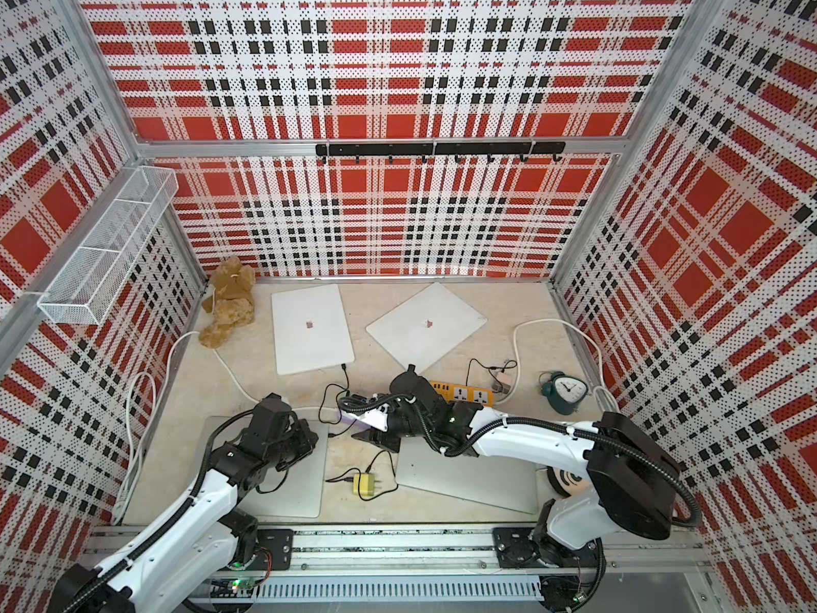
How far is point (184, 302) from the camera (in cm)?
119.4
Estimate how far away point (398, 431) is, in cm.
70.2
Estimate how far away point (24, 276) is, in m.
0.631
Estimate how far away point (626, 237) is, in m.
0.948
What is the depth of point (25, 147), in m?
0.630
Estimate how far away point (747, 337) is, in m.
0.658
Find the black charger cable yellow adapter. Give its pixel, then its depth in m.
(364, 484), 0.809 m
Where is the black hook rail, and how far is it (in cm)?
(425, 150), 89.6 cm
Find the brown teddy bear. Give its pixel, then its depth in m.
(231, 303), 0.971 m
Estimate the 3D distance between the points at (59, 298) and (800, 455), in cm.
123.7
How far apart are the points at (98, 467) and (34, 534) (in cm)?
16.5
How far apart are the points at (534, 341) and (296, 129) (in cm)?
85.1
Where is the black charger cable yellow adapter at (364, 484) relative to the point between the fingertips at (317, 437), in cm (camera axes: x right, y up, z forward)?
10.5, -9.1, -3.2
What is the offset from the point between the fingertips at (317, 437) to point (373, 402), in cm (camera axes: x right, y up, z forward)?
12.5, 9.6, -7.6
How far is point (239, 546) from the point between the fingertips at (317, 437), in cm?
25.5
